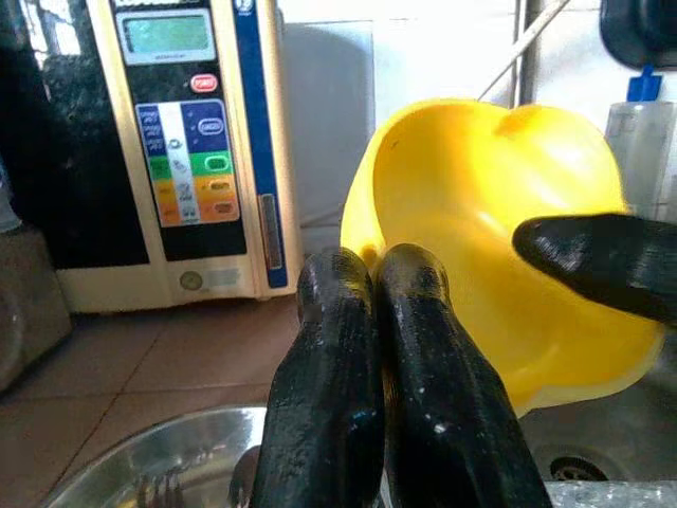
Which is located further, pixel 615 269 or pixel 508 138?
pixel 508 138

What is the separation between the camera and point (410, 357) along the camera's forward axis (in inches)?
2.56

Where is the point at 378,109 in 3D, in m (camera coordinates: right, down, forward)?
(0.044, -0.171, 0.505)

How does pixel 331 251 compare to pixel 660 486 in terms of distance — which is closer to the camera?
pixel 331 251

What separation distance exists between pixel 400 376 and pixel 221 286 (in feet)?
1.107

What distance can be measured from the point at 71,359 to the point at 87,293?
0.057 m

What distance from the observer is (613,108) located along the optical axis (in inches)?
19.32

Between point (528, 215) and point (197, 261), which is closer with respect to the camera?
point (528, 215)

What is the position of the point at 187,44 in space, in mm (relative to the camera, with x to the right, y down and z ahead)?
(-115, -156, 317)

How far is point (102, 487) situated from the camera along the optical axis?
0.202 metres

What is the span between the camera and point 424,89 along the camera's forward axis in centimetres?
50.1

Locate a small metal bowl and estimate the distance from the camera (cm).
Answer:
[160, 454], 22.4 cm

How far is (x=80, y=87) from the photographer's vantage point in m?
0.318

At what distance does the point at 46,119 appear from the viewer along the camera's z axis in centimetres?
32.3

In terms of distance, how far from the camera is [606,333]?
15.0cm

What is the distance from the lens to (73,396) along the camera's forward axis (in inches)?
11.92

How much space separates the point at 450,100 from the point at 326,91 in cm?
36.2

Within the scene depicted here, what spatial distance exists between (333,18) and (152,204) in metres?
0.295
